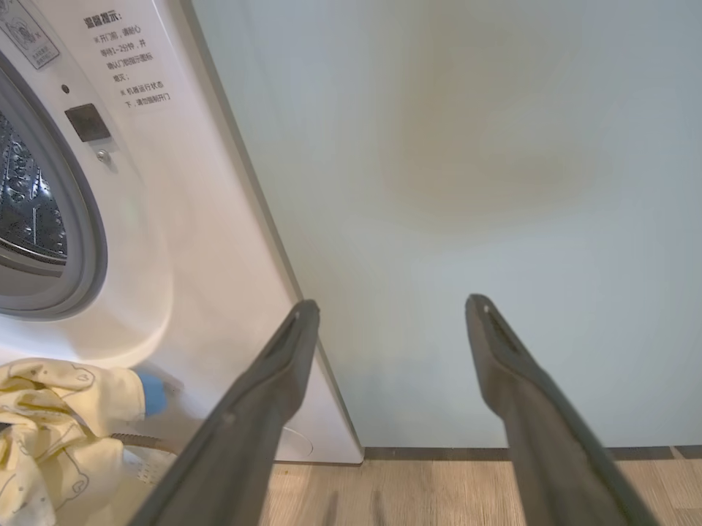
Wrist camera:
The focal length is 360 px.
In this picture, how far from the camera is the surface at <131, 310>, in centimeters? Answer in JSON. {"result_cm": 37.2}
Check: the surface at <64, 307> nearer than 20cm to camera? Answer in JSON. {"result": false}
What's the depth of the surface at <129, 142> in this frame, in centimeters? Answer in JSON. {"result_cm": 23.5}
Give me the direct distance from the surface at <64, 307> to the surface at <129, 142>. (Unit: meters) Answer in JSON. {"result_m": 0.254}
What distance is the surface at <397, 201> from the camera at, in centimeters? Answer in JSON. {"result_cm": 22.9}
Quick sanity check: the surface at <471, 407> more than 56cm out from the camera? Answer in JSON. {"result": false}
